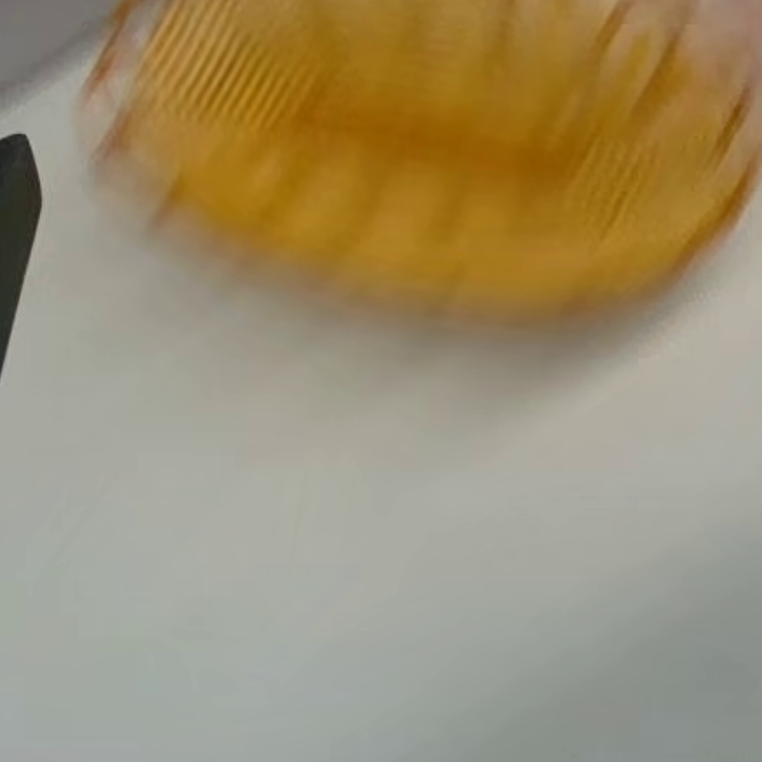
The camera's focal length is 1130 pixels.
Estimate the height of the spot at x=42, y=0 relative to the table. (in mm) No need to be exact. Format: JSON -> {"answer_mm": 34}
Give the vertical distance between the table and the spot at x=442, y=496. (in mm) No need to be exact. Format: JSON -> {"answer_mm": 0}
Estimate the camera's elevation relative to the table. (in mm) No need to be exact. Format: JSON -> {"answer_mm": 329}
